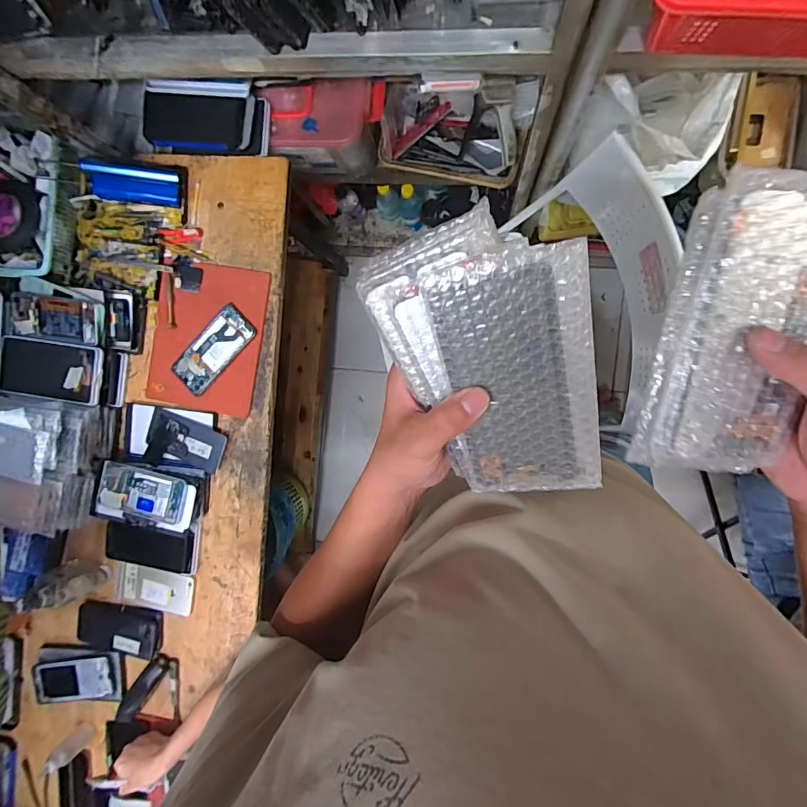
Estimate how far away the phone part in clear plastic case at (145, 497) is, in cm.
74.5
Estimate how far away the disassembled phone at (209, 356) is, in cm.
74.6
